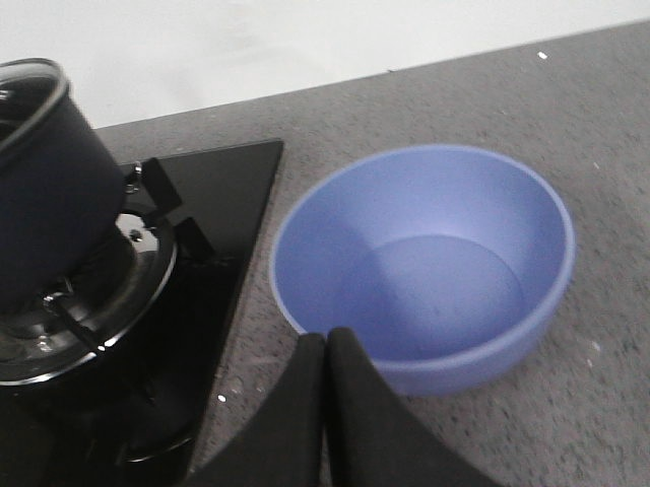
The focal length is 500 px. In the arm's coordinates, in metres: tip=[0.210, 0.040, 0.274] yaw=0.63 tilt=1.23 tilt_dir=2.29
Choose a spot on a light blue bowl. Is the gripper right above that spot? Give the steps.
Light blue bowl: pixel (427, 264)
Spot straight below the gripper: below the image
Offset right in the image ≈ 0.029 m
Offset up in the image ≈ 0.155 m
Image right, in the arm's axes = (cos(yaw), sin(yaw)) = (cos(0.63), sin(0.63)) = (0.808, 0.589)
Image up, in the arm's axes = (-sin(yaw), cos(yaw)) = (-0.589, 0.808)
Move = offset right × image right + offset up × image up = 0.029 × (0.808, 0.589) + 0.155 × (-0.589, 0.808) = (-0.068, 0.142) m
New position = tip + move = (0.210, 0.040) + (-0.068, 0.142) = (0.142, 0.182) m
Distance to move = √((-0.068)² + 0.142²) = 0.157 m
Lined up (within 0.02 m)? 0.157 ≥ 0.02, so no
